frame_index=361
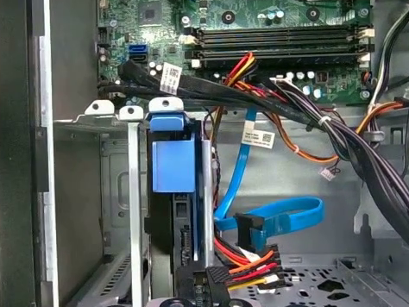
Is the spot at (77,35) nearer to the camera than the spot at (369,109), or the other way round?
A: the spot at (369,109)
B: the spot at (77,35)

B

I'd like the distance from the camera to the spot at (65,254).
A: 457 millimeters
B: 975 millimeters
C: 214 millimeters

C

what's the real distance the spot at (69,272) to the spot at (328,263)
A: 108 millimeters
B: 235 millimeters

B

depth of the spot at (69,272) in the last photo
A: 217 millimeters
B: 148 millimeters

A

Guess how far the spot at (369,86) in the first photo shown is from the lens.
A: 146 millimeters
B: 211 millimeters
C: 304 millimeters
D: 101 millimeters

C

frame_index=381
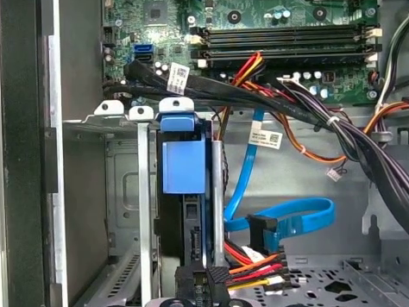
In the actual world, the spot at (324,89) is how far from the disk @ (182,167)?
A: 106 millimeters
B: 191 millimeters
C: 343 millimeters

B

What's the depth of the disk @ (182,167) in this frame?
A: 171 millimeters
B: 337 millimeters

A

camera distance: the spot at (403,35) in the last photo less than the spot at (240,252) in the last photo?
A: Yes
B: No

B

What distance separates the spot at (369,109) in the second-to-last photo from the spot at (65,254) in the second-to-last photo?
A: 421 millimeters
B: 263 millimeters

B

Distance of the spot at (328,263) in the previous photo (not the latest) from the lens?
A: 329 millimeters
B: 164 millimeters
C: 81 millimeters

A

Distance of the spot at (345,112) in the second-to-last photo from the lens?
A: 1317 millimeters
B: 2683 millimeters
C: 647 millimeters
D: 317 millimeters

D

